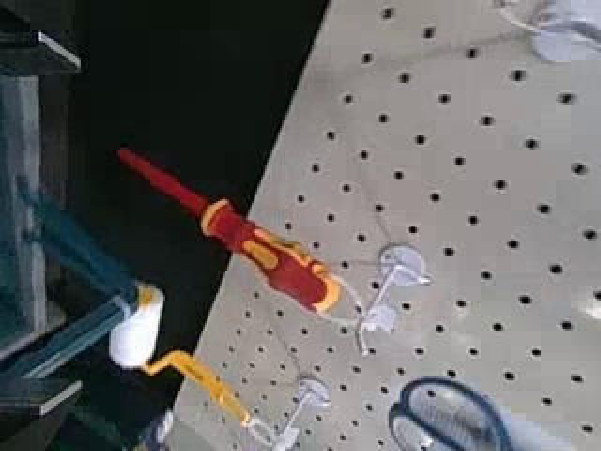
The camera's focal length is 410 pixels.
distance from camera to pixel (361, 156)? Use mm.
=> 296 mm.
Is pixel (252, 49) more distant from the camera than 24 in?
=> No.
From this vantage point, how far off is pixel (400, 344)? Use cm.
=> 33.2 cm.
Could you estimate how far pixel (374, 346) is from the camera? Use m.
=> 0.344 m.
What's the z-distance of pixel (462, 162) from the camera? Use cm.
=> 26.9 cm.
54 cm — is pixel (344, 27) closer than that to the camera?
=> Yes.
